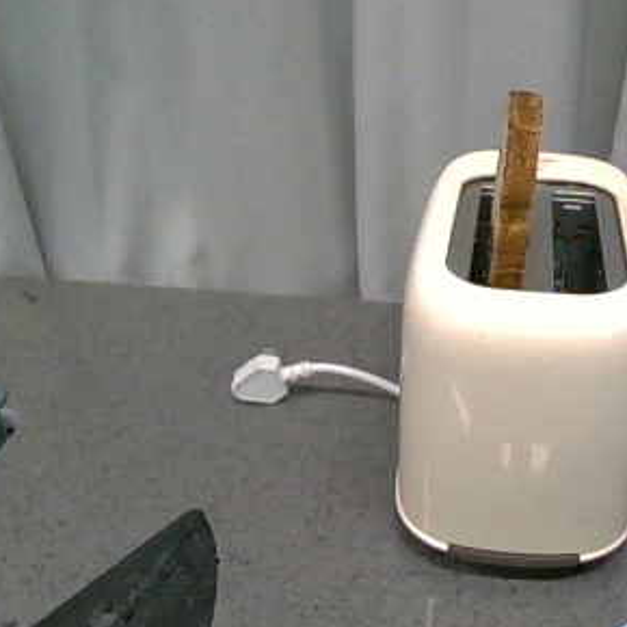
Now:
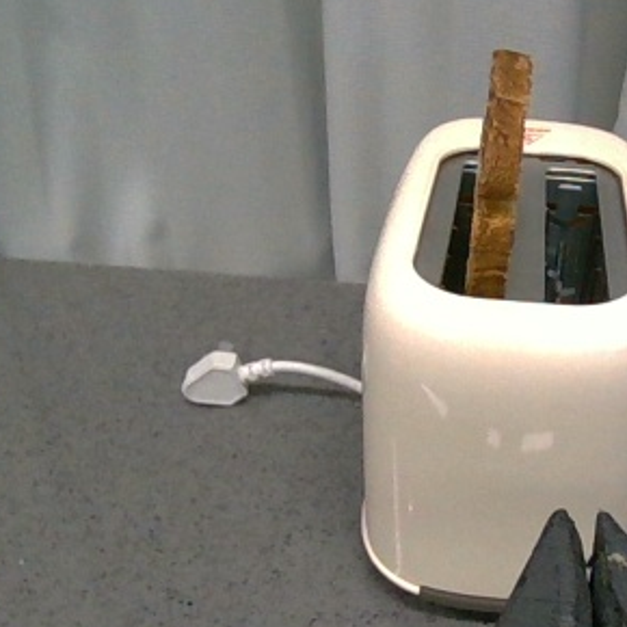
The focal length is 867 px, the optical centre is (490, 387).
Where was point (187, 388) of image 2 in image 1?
[235, 387]
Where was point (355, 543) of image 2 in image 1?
[388, 514]
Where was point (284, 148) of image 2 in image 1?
[316, 179]
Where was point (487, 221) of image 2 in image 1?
[508, 227]
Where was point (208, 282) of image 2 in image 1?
[246, 299]
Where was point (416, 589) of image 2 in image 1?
[444, 546]
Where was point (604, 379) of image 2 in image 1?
[603, 356]
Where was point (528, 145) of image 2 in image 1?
[538, 171]
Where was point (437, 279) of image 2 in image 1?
[465, 275]
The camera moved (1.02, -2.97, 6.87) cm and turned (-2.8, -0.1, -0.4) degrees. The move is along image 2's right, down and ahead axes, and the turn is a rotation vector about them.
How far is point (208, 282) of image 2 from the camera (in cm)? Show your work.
Same point in image 1: (246, 299)
Lens distortion: small
Without the rotation = (246, 299) rotated by (2.8, 0.1, 0.4) degrees = (247, 254)
Shift in x = 247 - 208 = 39 px
Pixels from centre = 247 - 490 = -243 px
Depth = (focal length × move right - pixels from centre × move ahead) / shift = (867 × 1.02 - (-243) × 6.87) / 39 = (884.34 - (-1669.41)) / 39 = 2553.75 / 39 = 65.5 cm
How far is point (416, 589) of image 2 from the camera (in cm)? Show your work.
Same point in image 1: (444, 546)
Lens distortion: small
Without the rotation = (444, 546) rotated by (2.8, 0.1, 0.4) degrees = (445, 502)
Shift in y = 502 - 589 = -87 px
Pixels from centre = 502 - 387 = 115 px
Depth = (focal length × move down - pixels from centre × move ahead) / shift = (867 × (-2.97) - 115 × 6.87) / (-87) = (-2574.99 - 790.05) / (-87) = -3365.04 / (-87) = 38.7 cm
